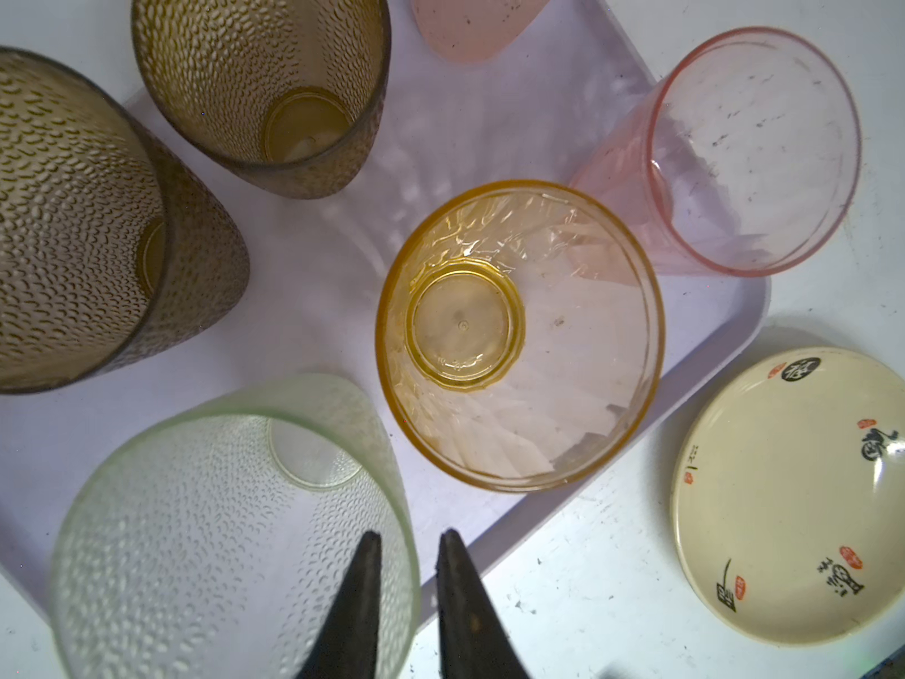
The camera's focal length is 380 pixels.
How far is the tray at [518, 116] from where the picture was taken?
19.2 cm

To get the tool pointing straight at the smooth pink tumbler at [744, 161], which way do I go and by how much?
right 14.2 cm, up 7.5 cm

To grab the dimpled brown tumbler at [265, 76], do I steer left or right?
left

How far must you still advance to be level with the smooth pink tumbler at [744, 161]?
10.8 cm

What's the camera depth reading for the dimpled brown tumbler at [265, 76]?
16.3 cm

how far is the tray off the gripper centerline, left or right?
right 5.8 cm

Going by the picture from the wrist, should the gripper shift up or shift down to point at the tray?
up

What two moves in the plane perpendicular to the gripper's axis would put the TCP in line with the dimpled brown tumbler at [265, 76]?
left 5.9 cm, up 10.5 cm

